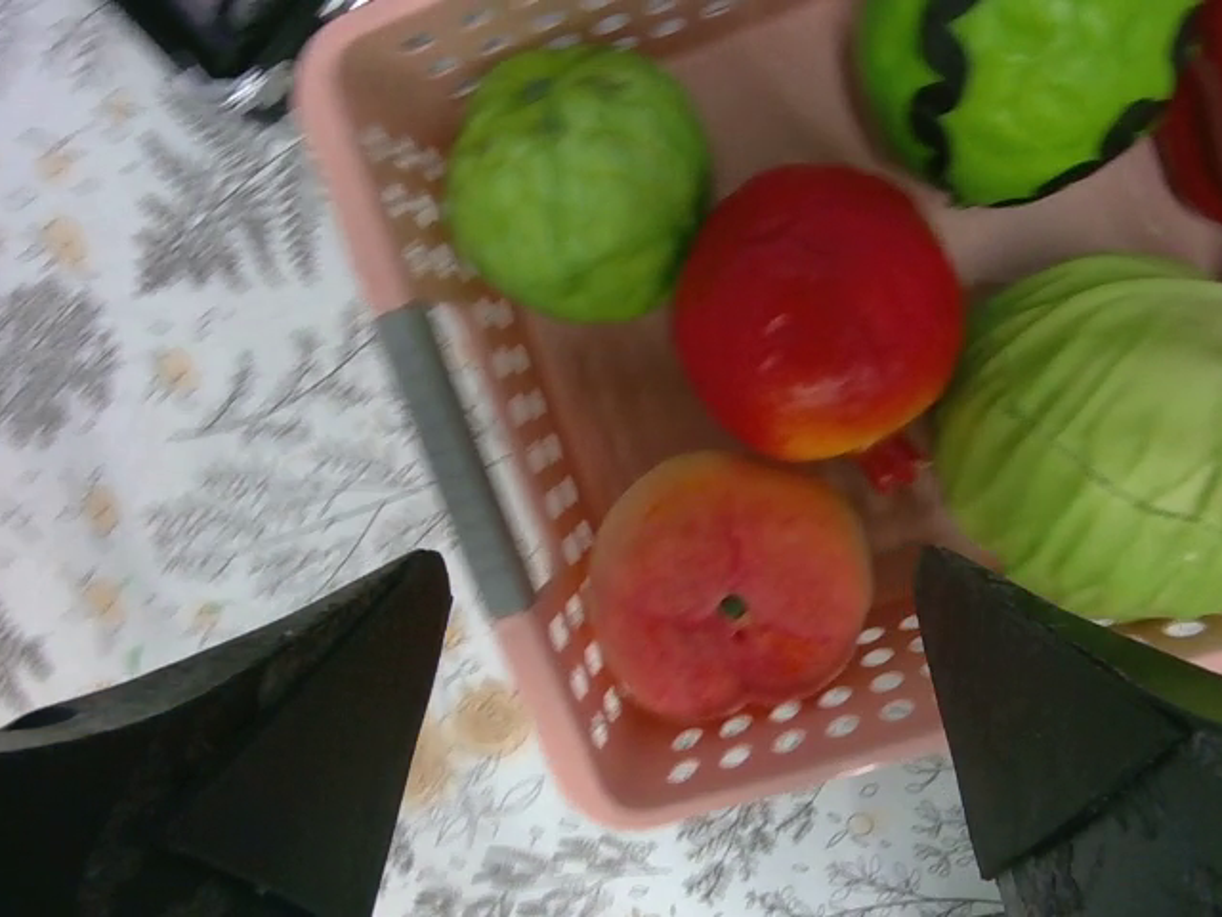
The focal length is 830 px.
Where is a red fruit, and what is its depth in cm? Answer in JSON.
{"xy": [820, 291], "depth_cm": 18.8}
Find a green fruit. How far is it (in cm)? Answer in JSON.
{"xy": [577, 170], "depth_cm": 19.5}
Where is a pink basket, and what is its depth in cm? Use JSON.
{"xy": [600, 411], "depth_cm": 27.8}
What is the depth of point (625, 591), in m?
0.216
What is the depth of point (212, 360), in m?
0.291
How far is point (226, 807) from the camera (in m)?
0.080
